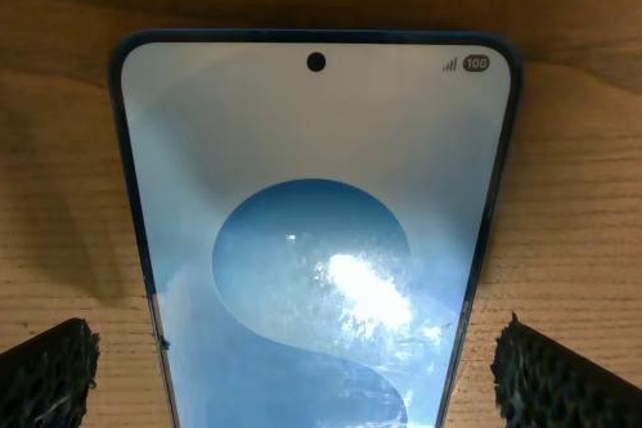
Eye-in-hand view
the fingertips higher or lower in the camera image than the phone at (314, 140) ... lower
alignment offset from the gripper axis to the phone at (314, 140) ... right by 0.4 centimetres / up by 4.6 centimetres
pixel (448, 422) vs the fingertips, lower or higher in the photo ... lower
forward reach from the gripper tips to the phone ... 0.8 centimetres
